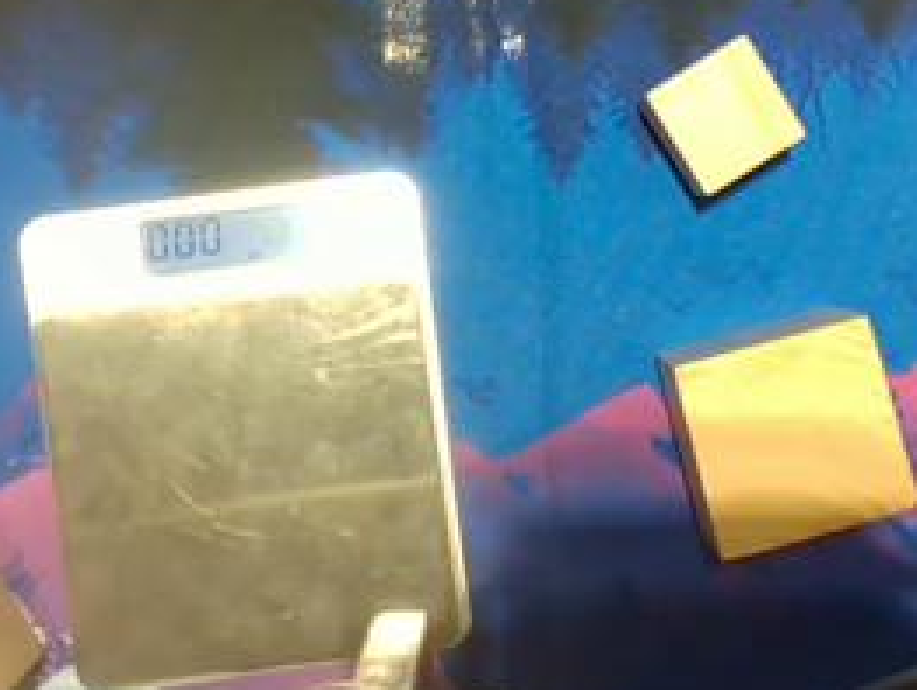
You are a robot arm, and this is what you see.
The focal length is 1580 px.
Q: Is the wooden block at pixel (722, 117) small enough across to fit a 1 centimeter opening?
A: Nope.
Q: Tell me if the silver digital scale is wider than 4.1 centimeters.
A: Yep.
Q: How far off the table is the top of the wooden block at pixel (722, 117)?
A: 3 centimeters.
